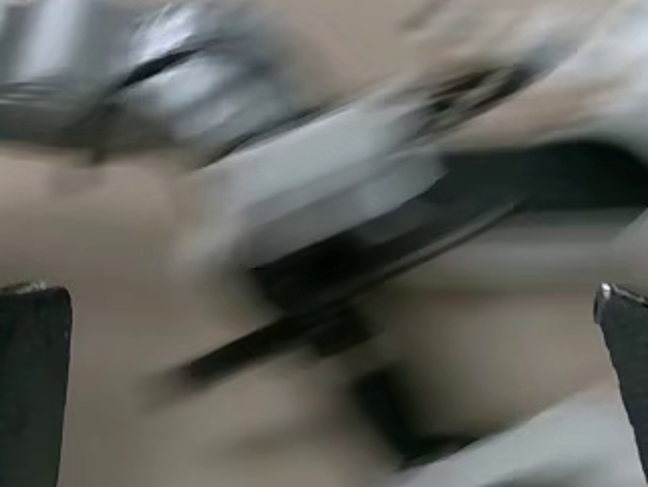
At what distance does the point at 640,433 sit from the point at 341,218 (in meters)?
0.144

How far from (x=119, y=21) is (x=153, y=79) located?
1.21 inches

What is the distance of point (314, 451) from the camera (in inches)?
9.83

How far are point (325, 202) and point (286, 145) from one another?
21mm

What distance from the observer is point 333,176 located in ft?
0.766

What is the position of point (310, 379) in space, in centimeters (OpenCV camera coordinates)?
(-0.5, 4.7, 27.1)

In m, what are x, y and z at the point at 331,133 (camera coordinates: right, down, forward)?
(0.002, -0.033, 0.236)

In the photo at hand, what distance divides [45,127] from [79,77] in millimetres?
28

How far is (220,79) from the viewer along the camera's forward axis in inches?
10.67

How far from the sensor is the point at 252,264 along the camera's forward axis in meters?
0.242

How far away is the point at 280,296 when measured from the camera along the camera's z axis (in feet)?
0.815

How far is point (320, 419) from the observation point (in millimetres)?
259

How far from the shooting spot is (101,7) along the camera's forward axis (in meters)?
0.288

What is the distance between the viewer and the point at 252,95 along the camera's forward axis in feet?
0.882

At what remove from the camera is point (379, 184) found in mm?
234

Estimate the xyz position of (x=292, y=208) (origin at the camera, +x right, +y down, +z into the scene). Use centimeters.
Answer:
(-1.0, -1.1, 23.5)
